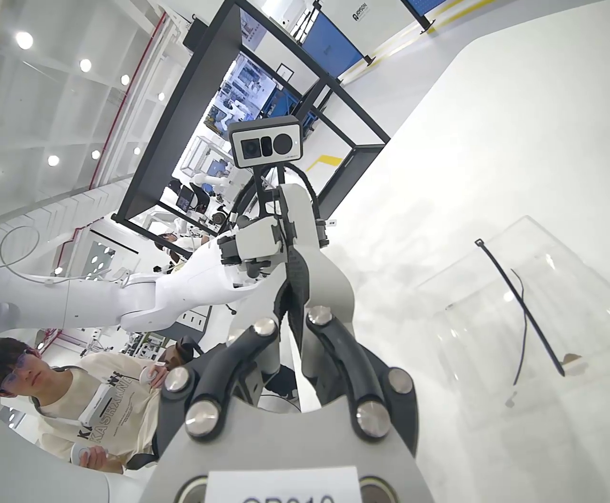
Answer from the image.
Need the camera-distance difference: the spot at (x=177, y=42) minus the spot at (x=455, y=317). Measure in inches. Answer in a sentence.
The depth gap between the spot at (x=455, y=317) and the farther spot at (x=177, y=42) is 132 inches.
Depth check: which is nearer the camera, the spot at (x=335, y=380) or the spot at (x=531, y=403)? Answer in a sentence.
For the spot at (x=335, y=380) versus the spot at (x=531, y=403), closer to the camera is the spot at (x=335, y=380).
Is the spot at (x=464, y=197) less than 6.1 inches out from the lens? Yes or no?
no
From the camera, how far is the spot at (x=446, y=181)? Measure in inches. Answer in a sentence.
The distance from the camera to the spot at (x=446, y=181) comes out to 11 inches.
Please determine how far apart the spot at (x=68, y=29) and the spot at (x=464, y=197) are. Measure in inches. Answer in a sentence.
Measured in 3D, the distance from the spot at (x=68, y=29) to the spot at (x=464, y=197) is 162 inches.
